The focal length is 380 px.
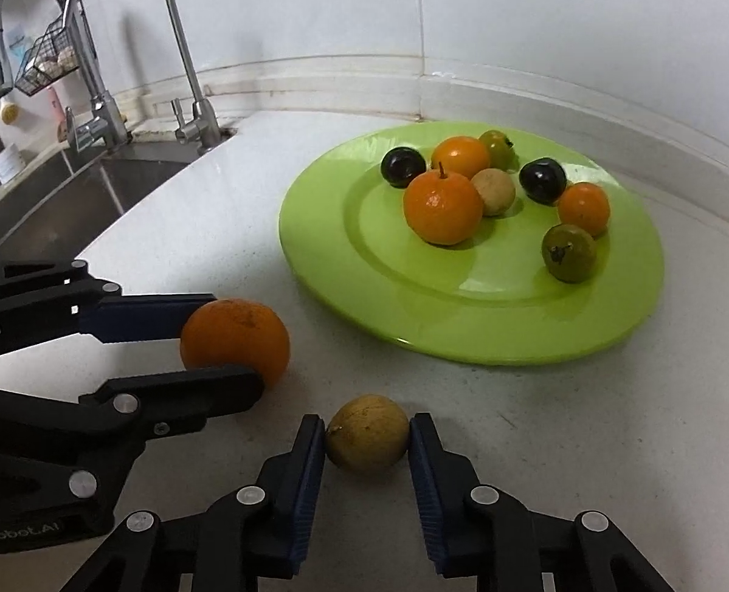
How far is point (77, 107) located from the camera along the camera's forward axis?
0.668 m

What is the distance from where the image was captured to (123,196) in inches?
12.78

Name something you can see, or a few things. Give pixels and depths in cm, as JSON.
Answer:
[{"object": "small tan fruit", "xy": [368, 433], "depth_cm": 10.2}]

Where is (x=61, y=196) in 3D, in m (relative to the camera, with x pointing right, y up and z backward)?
(-0.449, 0.159, -0.408)

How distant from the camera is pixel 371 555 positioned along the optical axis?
3.94 inches

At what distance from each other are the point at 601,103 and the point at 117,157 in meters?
0.610

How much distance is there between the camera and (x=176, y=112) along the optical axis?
1.062ft

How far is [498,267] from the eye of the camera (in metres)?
0.177

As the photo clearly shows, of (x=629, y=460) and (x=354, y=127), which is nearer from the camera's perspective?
(x=629, y=460)

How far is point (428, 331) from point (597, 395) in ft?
0.254

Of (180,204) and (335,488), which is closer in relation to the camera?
(335,488)

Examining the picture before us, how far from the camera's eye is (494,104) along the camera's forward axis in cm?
28.2

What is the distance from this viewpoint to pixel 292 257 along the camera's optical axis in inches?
6.87

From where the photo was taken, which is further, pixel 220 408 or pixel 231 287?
pixel 231 287

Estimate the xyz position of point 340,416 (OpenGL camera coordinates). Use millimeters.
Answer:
(-7, -37, -111)

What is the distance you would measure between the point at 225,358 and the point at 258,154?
0.817 feet

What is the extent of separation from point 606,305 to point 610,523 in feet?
0.357

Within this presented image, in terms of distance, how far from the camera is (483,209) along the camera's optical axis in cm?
17.9
